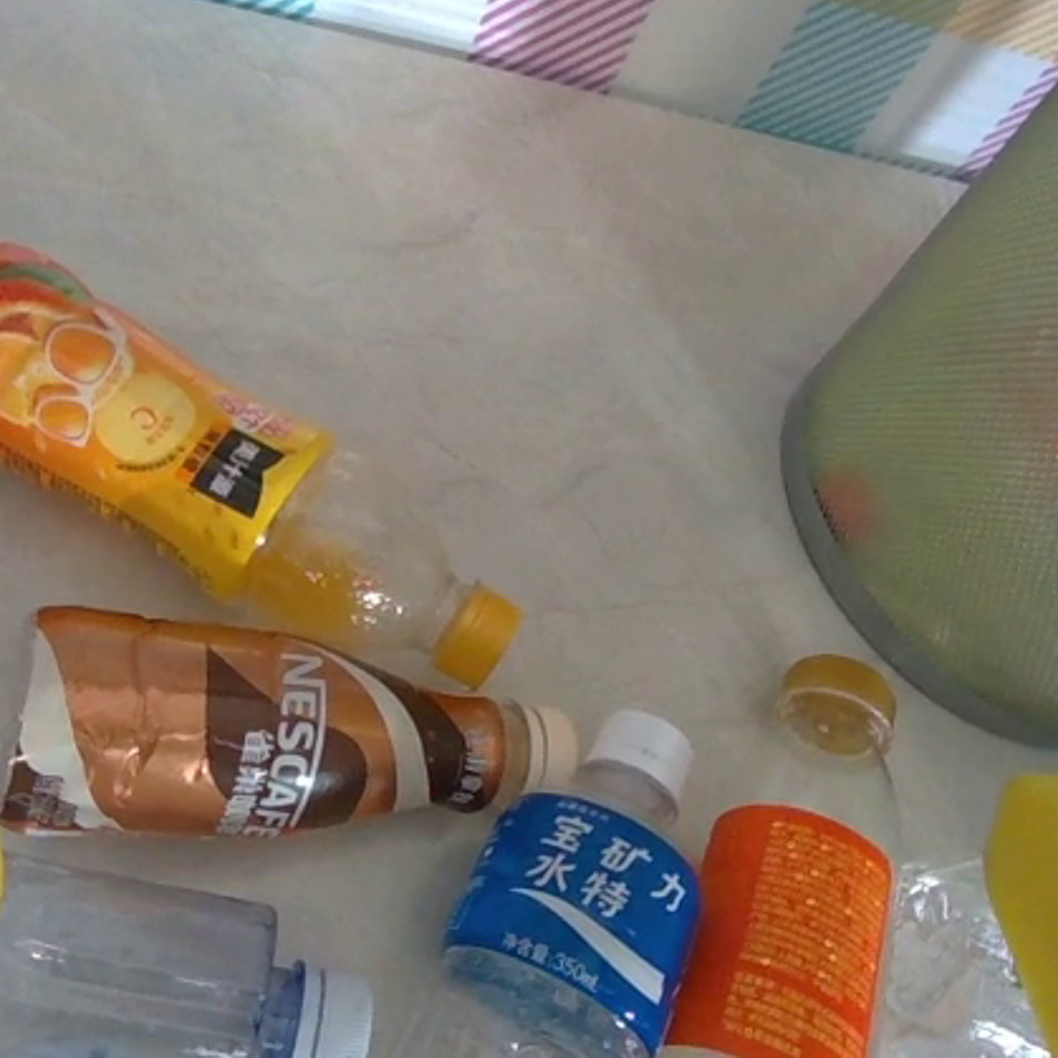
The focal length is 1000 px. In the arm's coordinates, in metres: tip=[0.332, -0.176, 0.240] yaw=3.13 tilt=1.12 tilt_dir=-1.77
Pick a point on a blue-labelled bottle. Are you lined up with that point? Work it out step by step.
Blue-labelled bottle: at (574, 895)
Spot straight below the gripper: (223, 1036)
Error right in the image ≈ 0.083 m
Error up in the image ≈ 0.032 m
Image right, in the arm's axes = (cos(yaw), sin(yaw)) = (cos(3.13), sin(3.13)) = (-1.000, 0.012)
Image up, in the arm's axes = (-sin(yaw), cos(yaw)) = (-0.012, -1.000)
Move = error right × image right + error up × image up = 0.083 × (-1.000, 0.012) + 0.032 × (-0.012, -1.000) = (-0.083, -0.031) m
Goal = tip + move = (0.332, -0.176) + (-0.083, -0.031) = (0.249, -0.207) m
Length of the move = √((-0.083)² + (-0.031)²) = 0.089 m
Lined up (within 0.02 m)? 0.089 ≥ 0.02, so no
